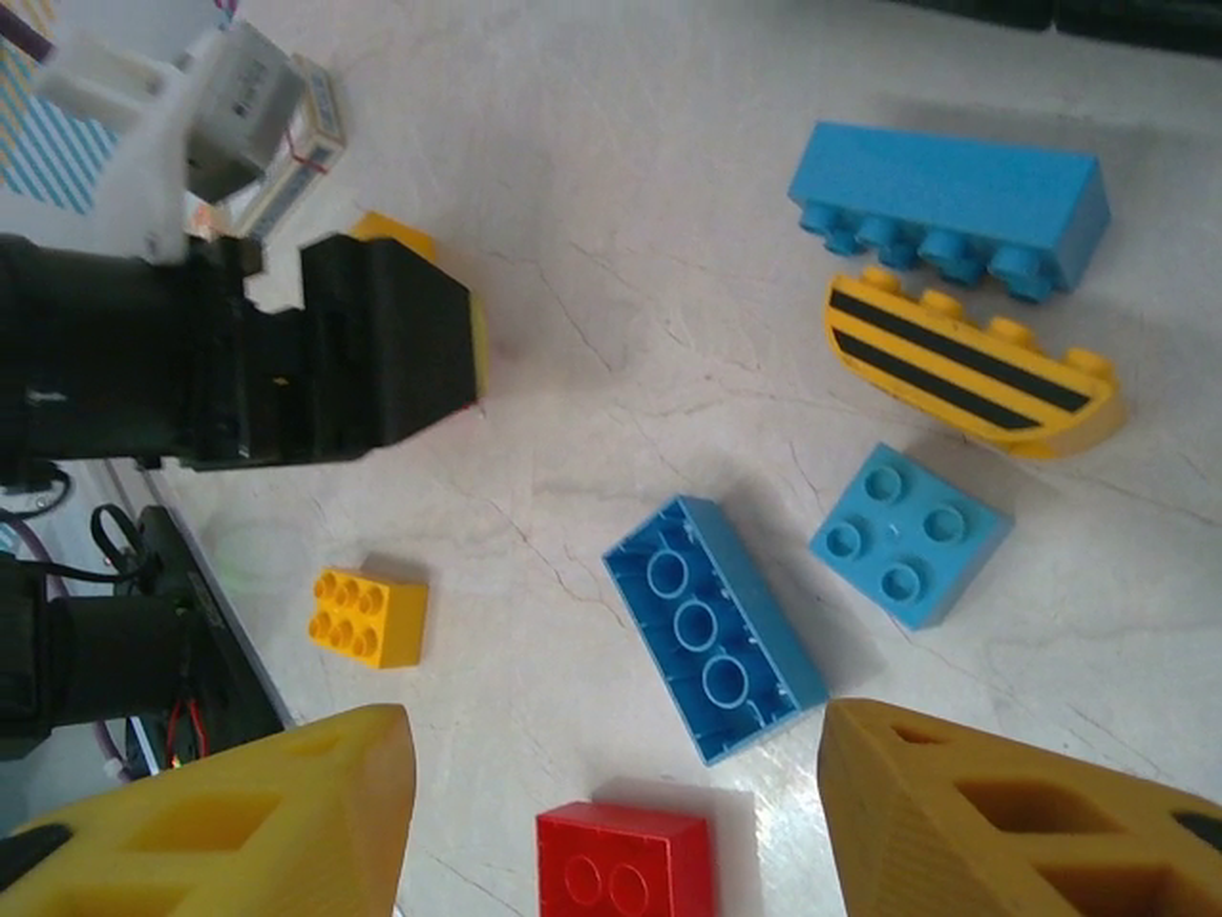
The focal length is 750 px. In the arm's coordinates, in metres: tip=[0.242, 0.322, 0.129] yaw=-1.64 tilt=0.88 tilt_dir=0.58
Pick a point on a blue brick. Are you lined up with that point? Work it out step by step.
Blue brick: at (716, 633)
Where the gripper would land if lowered vertically: (894, 677)
Gap right in the image ≈ -0.038 m
Gap up in the image ≈ 0.011 m
Image right, in the arm's axes = (cos(yaw), sin(yaw)) = (cos(-1.64), sin(-1.64)) = (-0.069, -0.998)
Image up, in the arm's axes = (-sin(yaw), cos(yaw)) = (0.998, -0.069)
Move = gap right × image right + gap up × image up = -0.038 × (-0.069, -0.998) + 0.011 × (0.998, -0.069) = (0.014, 0.037) m
Goal = tip + move = (0.242, 0.322) + (0.014, 0.037) = (0.256, 0.359) m
Length of the move = √(0.014² + 0.037²) = 0.040 m
Lined up (within 0.02 m)? 0.040 ≥ 0.02, so no
